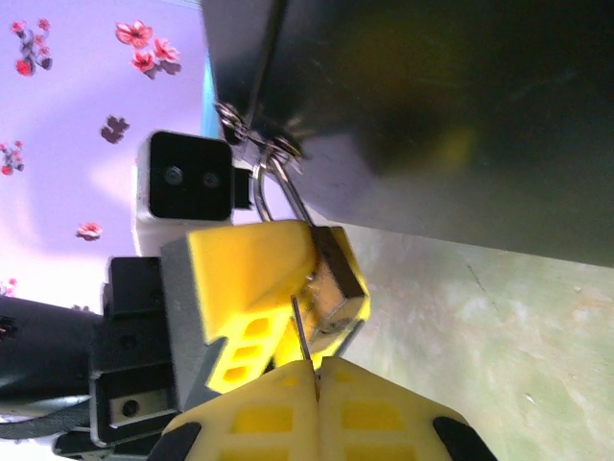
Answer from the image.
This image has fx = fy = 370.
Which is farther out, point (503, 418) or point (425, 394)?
I'd go with point (425, 394).
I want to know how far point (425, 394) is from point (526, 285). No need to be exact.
Around 114 mm.
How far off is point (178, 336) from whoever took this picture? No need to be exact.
119 mm or so.
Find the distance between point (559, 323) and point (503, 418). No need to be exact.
About 59 mm.
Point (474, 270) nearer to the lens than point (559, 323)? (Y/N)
N
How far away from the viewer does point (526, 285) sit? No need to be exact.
That's 181 mm.
